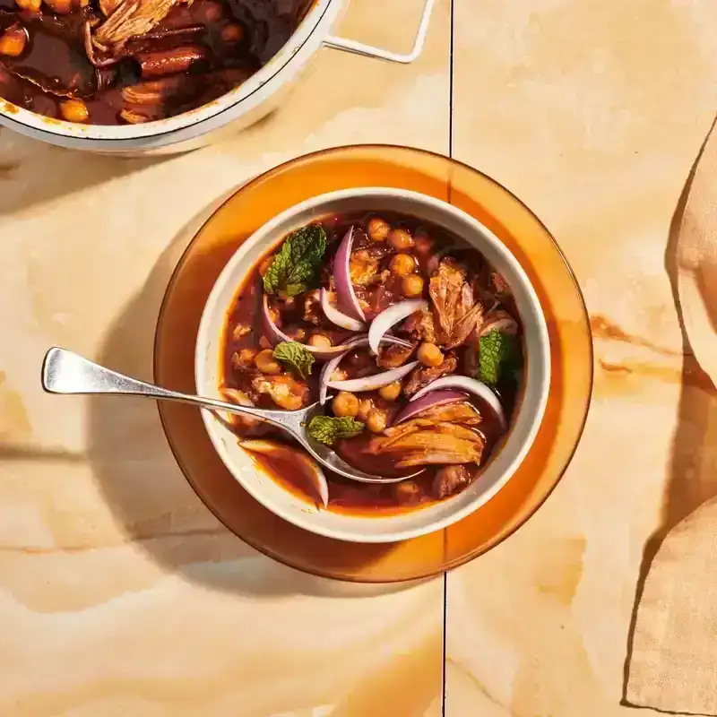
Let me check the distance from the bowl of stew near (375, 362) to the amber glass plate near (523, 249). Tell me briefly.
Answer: Roughly 3.6 in.
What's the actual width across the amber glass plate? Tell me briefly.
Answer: 8.3 in or so.
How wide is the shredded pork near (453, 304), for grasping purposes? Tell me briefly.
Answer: About 0.8 in across.
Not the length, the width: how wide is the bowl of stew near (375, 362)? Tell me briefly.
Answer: I'd put it at 6.5 in.
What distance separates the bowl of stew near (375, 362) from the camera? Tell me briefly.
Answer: Close to 22.2 in.
